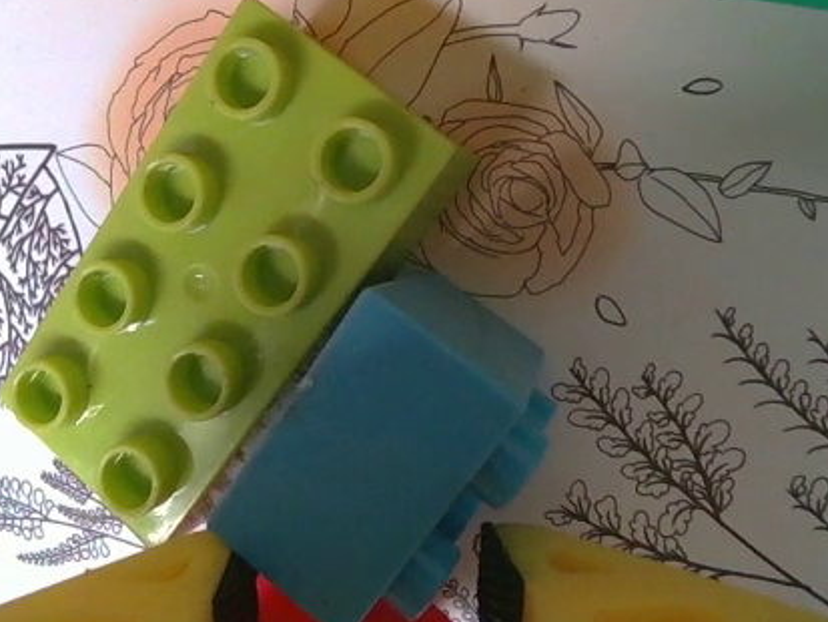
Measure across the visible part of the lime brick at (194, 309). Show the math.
Physical span ≈ 6.3 cm
Edge pixels: (76, 475), (363, 76)
Span in pixels = sqrt((363 - 76)^2 + (475 - 76)^2) = 491 px
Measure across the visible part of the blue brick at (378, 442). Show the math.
Physical span ≈ 1.9 cm
Edge pixels: (304, 379), (451, 504)
Span in pixels = sqrt((451 - 304)^2 + (504 - 379)^2) = 193 px
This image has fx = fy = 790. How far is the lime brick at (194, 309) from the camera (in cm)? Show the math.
Depth = focal length * physical span / span in pixels = 790 * 6.3 / 491 = 10.1 cm
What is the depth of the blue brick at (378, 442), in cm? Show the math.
Depth = focal length * physical span / span in pixels = 790 * 1.9 / 193 = 7.8 cm
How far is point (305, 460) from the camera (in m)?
0.081
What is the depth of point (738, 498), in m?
0.097
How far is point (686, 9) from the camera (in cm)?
9.6
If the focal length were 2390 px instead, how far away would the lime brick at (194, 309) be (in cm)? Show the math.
Depth = focal length * physical span / span in pixels = 2390 * 6.3 / 491 = 30.7 cm
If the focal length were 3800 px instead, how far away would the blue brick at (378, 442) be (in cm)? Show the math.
Depth = focal length * physical span / span in pixels = 3800 * 1.9 / 193 = 37.4 cm
